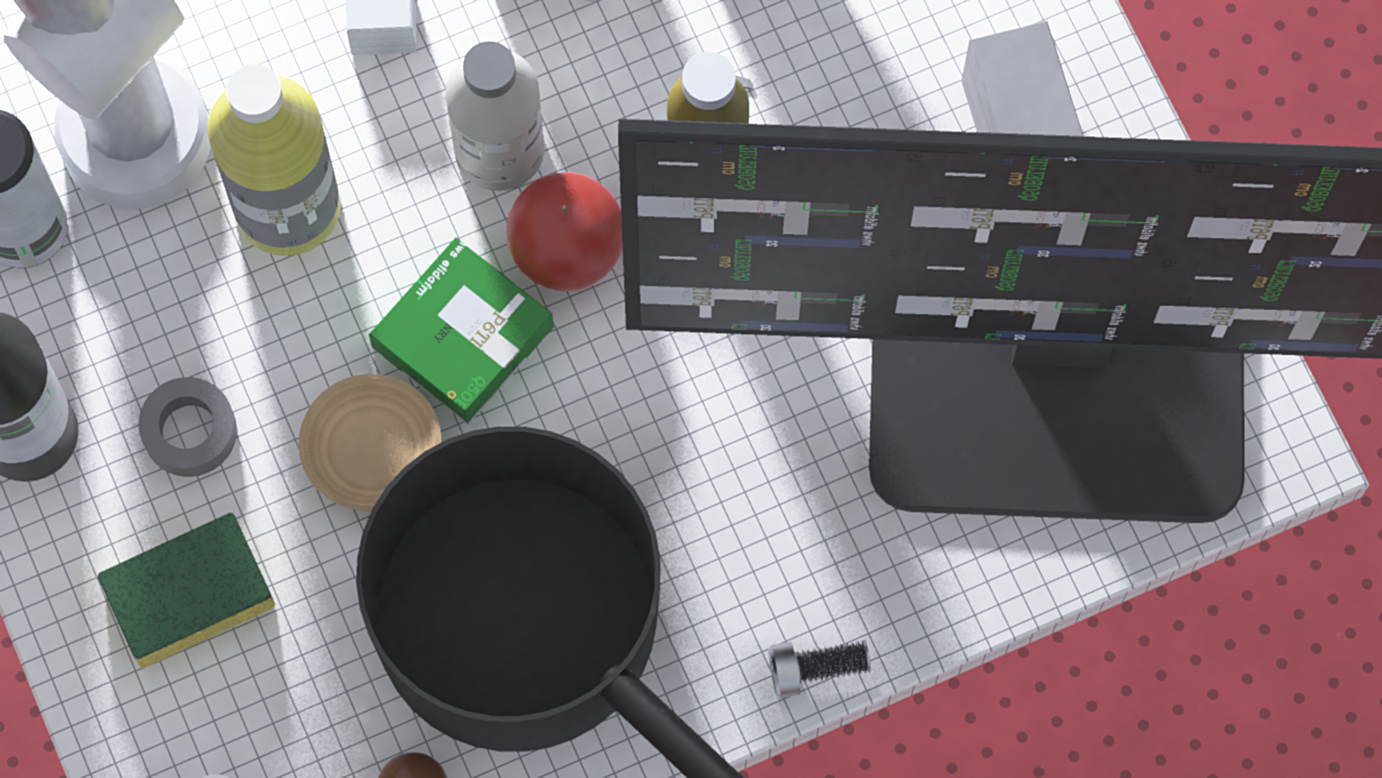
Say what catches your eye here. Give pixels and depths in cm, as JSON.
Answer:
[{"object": "bottle", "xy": [274, 161], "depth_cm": 211.7}, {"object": "box", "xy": [461, 330], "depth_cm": 220.8}]

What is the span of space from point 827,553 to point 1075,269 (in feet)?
0.88

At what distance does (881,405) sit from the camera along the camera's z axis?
221.4 centimetres

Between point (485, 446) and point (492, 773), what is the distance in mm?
188

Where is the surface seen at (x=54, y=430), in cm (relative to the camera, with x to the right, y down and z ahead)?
(-36.5, 2.4, 215.9)

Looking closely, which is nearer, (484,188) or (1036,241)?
(1036,241)

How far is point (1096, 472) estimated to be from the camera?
2.20 metres

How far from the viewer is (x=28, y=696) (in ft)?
9.76

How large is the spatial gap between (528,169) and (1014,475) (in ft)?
1.12

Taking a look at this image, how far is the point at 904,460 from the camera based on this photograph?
220.4 cm

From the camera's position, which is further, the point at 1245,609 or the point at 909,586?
the point at 1245,609

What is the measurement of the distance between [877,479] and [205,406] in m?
0.40

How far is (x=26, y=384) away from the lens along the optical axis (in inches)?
81.72

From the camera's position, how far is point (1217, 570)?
118.49 inches

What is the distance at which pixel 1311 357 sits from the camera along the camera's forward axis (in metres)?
3.06

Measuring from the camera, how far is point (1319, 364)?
3.06 m

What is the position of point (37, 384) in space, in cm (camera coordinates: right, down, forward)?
(-36.3, -0.2, 208.7)

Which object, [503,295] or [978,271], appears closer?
[978,271]
